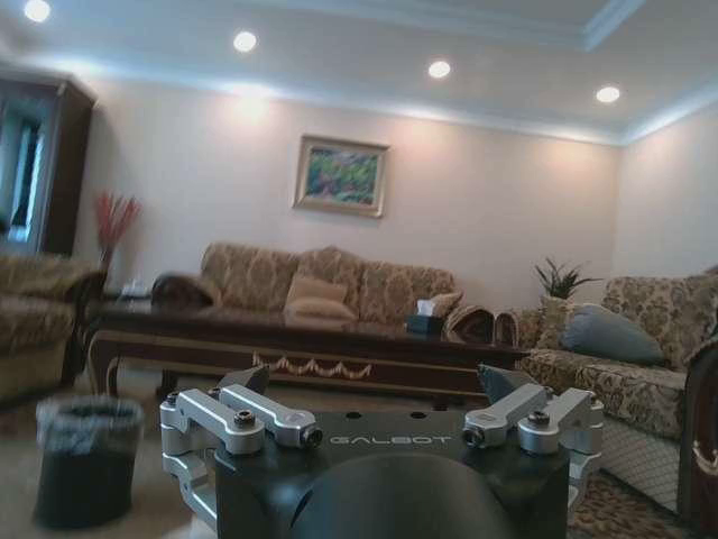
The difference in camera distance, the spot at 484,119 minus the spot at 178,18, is 0.8 m.
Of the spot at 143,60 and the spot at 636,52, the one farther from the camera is the spot at 143,60.
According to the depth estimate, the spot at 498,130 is 4.0 m from the camera.
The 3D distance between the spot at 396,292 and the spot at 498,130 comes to 1.8 m.
